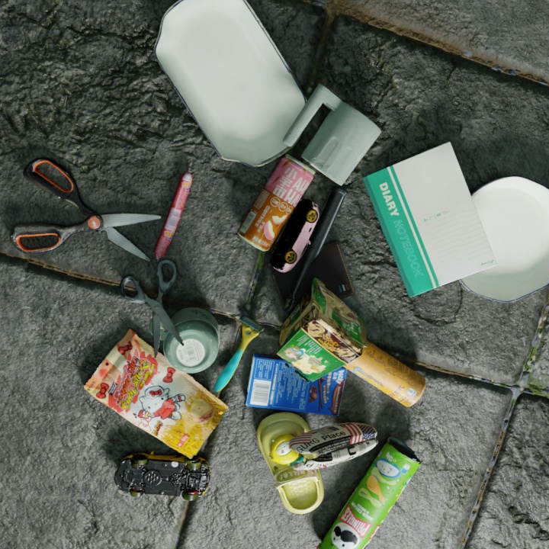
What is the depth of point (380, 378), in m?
1.127
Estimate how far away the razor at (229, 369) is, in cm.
113.4
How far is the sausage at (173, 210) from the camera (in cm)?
108.5
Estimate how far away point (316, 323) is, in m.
1.051
